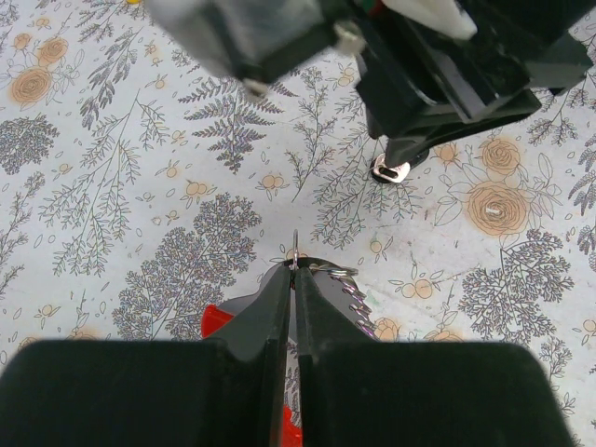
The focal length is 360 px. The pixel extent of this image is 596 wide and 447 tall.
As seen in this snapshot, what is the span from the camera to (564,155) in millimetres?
256

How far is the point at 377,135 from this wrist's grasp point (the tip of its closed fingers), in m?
0.109

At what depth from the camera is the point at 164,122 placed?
11.84 inches

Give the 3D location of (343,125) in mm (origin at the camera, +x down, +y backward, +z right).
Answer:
(-80, -282, 33)

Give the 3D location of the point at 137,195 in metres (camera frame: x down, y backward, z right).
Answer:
(-0.026, -0.283, -0.128)

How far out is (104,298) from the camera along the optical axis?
10.28 inches

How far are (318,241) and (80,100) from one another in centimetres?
24.9

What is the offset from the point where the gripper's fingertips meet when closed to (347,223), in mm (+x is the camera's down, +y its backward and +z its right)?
(-22, -109, 38)

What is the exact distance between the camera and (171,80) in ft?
1.026

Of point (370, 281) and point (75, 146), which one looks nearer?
point (370, 281)

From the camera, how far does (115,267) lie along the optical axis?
0.267 meters

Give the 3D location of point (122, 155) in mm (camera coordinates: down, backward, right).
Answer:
(-60, -296, -146)

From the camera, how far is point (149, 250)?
26.8cm

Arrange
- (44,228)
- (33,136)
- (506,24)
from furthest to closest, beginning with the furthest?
1. (33,136)
2. (44,228)
3. (506,24)

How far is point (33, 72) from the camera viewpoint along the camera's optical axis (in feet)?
1.093

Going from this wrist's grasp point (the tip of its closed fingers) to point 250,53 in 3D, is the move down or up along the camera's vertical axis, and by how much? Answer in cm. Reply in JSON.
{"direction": "up", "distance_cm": 5.0}

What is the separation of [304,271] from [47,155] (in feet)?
0.933

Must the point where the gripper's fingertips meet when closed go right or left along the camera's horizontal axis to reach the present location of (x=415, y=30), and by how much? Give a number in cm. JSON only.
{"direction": "right", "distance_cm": 3.4}

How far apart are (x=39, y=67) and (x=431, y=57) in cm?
38.2

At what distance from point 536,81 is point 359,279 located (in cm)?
16.3

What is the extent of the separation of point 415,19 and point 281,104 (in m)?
0.213

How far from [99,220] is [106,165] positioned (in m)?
0.048

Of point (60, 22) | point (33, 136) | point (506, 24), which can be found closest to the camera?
point (506, 24)

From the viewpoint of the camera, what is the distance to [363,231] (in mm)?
255

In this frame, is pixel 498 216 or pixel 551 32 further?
pixel 498 216

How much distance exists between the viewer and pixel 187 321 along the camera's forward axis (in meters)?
0.250
